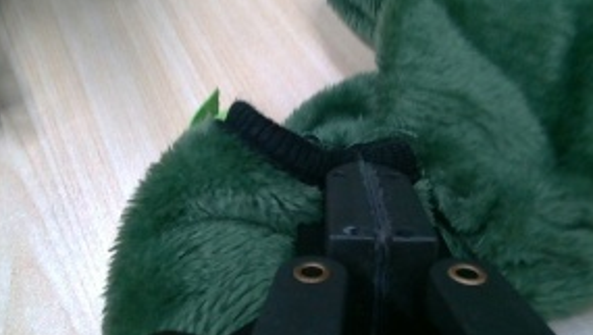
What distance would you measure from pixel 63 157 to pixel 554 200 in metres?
0.155

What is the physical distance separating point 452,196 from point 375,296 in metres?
0.034

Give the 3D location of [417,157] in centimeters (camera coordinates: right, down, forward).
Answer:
(2.9, -0.2, 10.6)

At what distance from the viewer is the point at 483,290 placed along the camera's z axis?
6.4 centimetres

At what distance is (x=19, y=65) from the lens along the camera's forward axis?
0.191 m

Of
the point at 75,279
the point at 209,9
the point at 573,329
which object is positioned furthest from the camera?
the point at 209,9

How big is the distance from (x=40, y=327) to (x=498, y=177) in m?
0.133

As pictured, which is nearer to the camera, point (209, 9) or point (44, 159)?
point (44, 159)

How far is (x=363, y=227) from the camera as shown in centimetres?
8.0

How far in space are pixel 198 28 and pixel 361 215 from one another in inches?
5.04

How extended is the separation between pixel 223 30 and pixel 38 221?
95 mm

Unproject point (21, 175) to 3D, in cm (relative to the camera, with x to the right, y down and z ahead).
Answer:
(-9.7, 0.3, 16.4)

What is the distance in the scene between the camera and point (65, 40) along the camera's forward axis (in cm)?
19.3

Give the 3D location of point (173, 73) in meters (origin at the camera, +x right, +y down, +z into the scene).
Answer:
(-0.046, -0.035, 0.173)

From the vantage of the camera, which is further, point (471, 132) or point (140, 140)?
point (140, 140)

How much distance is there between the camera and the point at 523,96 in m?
0.103

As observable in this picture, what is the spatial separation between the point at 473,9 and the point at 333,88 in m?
0.045

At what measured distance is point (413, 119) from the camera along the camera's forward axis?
0.107 metres

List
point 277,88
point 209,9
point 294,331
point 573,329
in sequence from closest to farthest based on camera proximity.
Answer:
point 294,331 < point 573,329 < point 277,88 < point 209,9

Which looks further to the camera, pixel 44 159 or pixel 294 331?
pixel 44 159

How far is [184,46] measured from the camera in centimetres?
17.9

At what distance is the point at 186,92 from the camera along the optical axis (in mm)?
168

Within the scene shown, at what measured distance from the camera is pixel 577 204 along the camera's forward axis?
93 mm
